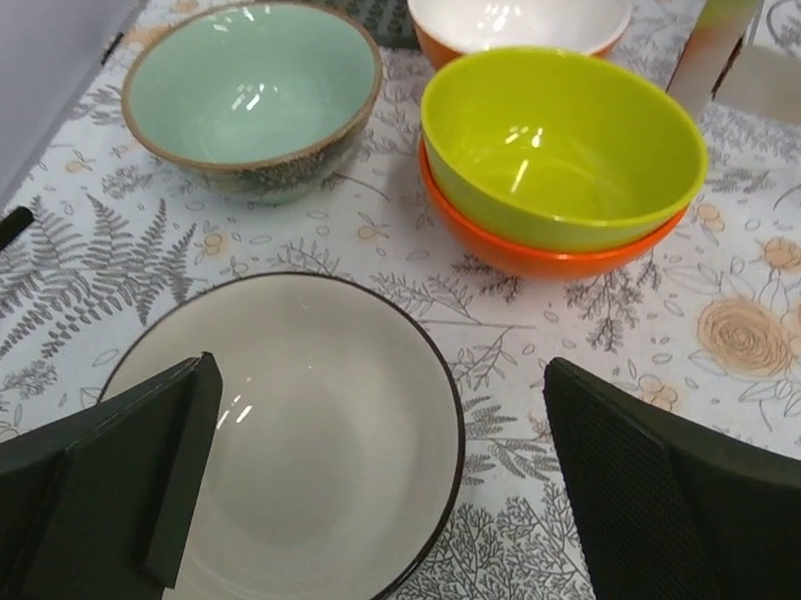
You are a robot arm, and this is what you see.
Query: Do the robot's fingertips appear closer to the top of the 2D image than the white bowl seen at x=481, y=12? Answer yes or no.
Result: No.
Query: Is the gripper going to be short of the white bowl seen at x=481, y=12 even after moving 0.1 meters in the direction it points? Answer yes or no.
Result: yes
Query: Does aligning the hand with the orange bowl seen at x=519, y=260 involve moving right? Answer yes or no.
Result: yes
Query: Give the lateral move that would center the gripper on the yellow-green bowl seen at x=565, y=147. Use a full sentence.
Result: With respect to the gripper tips, the lateral displacement of the yellow-green bowl seen at x=565, y=147 is 0.088 meters to the right.
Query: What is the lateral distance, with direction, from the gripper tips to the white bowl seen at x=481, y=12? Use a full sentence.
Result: Measured left/right from the fingertips, the white bowl seen at x=481, y=12 sits 0.058 meters to the right.
